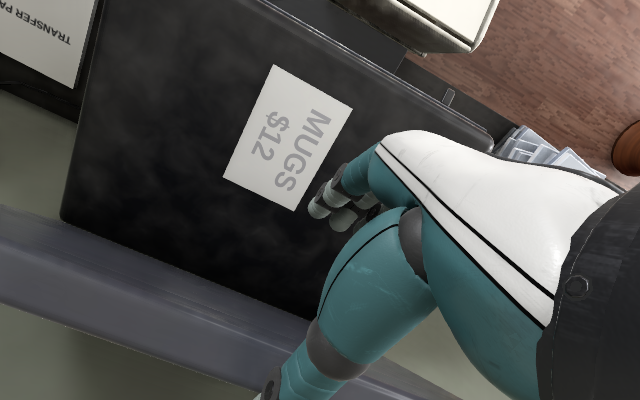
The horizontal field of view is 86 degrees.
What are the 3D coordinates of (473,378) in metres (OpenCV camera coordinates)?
(0.303, 0.352, 0.681)

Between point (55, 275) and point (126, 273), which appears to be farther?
point (126, 273)

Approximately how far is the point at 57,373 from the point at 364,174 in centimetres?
40.0

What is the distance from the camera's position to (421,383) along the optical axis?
0.908 ft

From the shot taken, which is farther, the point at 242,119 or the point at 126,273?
the point at 242,119

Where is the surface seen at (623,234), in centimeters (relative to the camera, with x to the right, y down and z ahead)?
(4.1, 0.5, 4.6)

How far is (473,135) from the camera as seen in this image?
1.331ft

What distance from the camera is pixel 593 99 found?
4.635 feet

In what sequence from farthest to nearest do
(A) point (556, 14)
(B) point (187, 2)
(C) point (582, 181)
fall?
1. (A) point (556, 14)
2. (B) point (187, 2)
3. (C) point (582, 181)

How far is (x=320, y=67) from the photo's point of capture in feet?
1.230

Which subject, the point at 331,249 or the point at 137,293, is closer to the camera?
the point at 137,293

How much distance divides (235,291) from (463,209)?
0.476m

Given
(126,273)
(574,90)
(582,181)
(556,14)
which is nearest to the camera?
(582,181)

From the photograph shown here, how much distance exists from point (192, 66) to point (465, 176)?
372 millimetres

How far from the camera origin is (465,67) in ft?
4.489

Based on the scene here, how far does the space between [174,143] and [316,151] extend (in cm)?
17.1

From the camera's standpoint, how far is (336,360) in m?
0.103

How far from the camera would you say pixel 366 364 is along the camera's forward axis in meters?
0.106

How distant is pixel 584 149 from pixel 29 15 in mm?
1905

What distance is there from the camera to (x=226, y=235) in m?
0.470

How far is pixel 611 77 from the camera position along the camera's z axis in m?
1.375

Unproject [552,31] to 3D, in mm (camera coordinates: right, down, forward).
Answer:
(881, -639, 1308)

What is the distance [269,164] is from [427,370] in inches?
19.26
